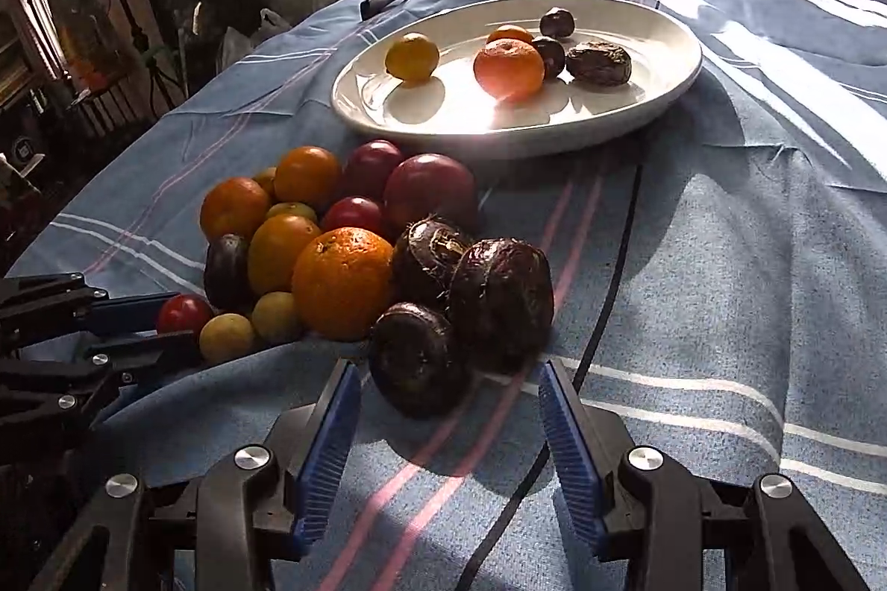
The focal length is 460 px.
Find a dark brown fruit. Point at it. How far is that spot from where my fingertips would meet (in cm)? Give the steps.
Where the fingertips would meet: pixel (455, 381), depth: about 12.9 cm
Dark brown fruit: pixel (419, 357), depth: about 14.2 cm
Ahead = object depth - fingertip depth = 14.2 - 12.9 = 1.3 cm
Right of the fingertips: about -1.1 cm
Down from the fingertips: about -0.4 cm
Distance = sqrt(ahead^2 + right^2 + down^2) = sqrt(1.3^2 + (-1.1)^2 + (-0.4)^2) = 1.7 cm
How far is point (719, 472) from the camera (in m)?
0.10
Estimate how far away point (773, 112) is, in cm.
23.5
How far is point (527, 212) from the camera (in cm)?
21.6
